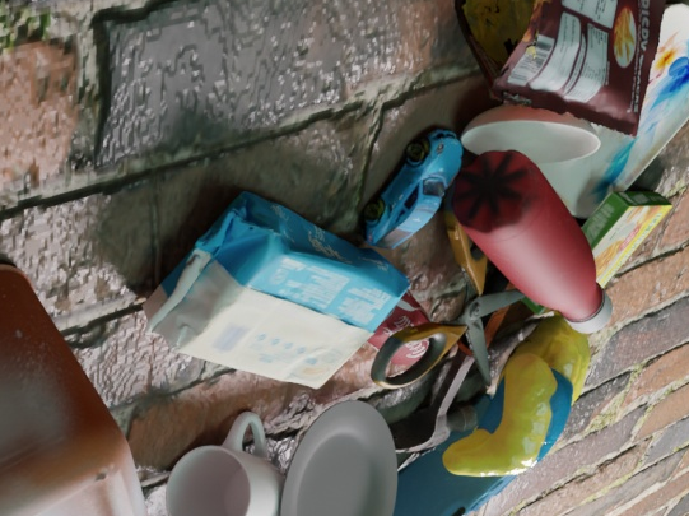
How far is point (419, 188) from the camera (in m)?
0.86
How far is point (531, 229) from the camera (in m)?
0.93
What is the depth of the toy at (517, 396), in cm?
113.6
